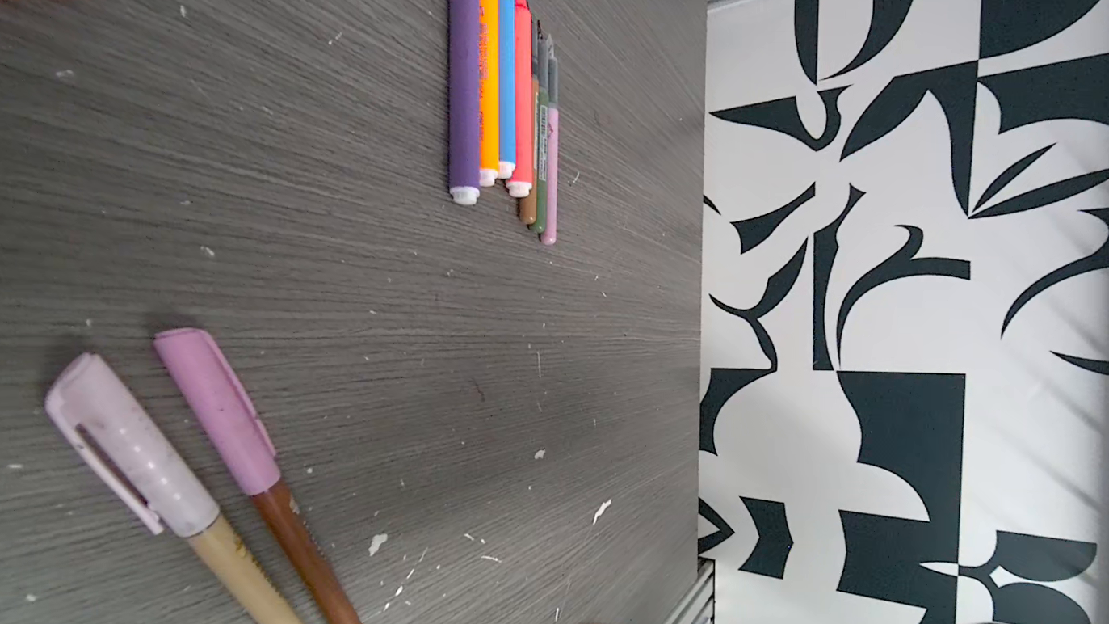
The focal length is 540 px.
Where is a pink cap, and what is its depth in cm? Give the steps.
Location: (198, 366)
Edge pixels: (175, 329), (272, 486)
Size in the image = √((272 - 175)² + (486 - 329)²) = 185 px
Physical size ≈ 5.7 cm
Distance from the camera = focal length · physical size / size in the image = 540 · 5.7 / 185 = 16.6 cm
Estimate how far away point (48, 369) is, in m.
0.15
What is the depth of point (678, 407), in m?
0.63
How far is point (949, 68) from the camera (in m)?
0.62
